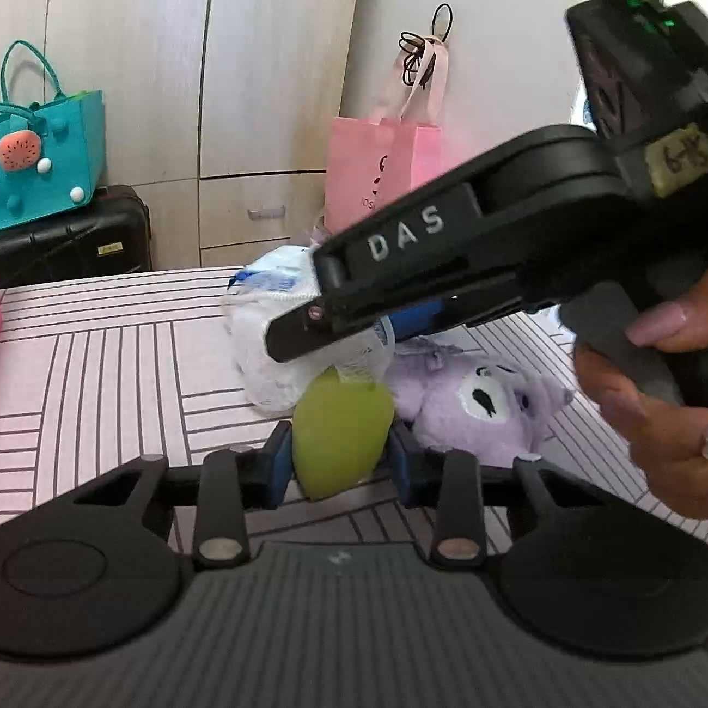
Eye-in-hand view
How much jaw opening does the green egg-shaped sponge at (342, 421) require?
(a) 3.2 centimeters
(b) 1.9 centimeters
a
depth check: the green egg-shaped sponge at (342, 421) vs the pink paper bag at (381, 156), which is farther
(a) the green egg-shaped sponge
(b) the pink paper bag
b
